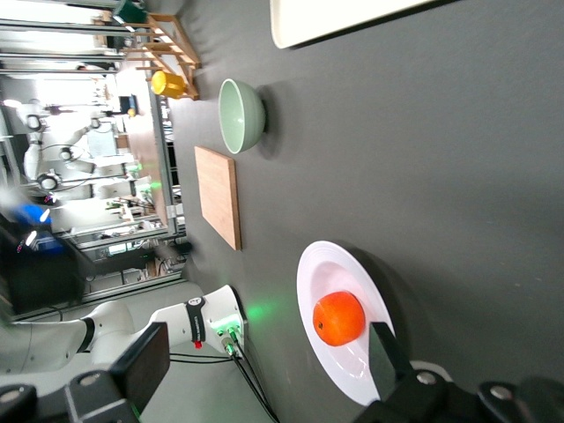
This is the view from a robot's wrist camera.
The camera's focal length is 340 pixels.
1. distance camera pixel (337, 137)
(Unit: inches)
Around 17.4 inches.
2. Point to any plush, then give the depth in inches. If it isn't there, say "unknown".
unknown
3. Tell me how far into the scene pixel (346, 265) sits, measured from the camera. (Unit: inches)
Its depth is about 16.7 inches.
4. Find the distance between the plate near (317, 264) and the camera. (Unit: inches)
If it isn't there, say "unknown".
19.3 inches from the camera.
